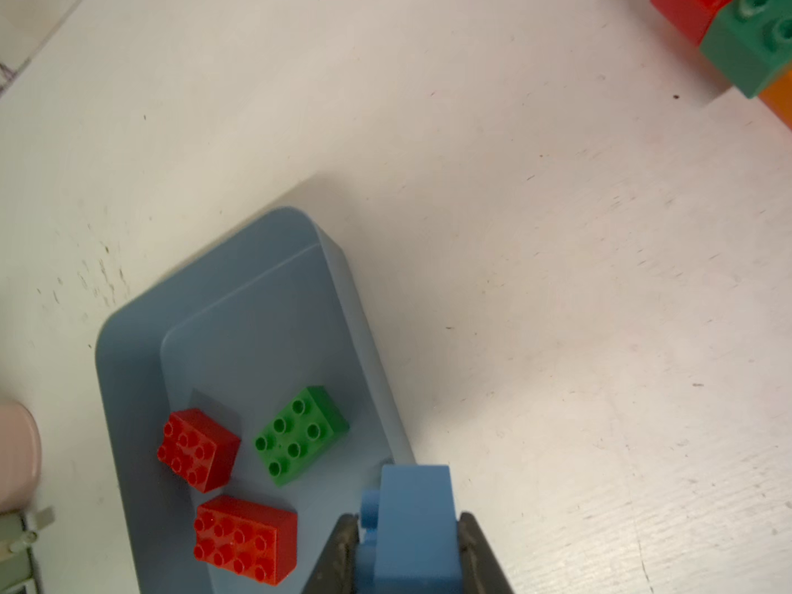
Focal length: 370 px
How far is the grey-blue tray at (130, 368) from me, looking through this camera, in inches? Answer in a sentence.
The camera sees the grey-blue tray at (130, 368) at a depth of 10.6 inches.
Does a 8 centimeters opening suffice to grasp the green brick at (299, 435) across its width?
Yep.
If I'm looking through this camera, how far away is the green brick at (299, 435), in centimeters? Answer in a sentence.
Along the camera's viewing axis, the green brick at (299, 435) is 21.8 centimeters out.
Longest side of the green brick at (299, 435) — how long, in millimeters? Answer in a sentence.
Based on the photo, the length of the green brick at (299, 435) is estimated at 53 millimeters.
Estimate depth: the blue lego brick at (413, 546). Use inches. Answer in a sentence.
The blue lego brick at (413, 546) has a depth from the camera of 3.1 inches.
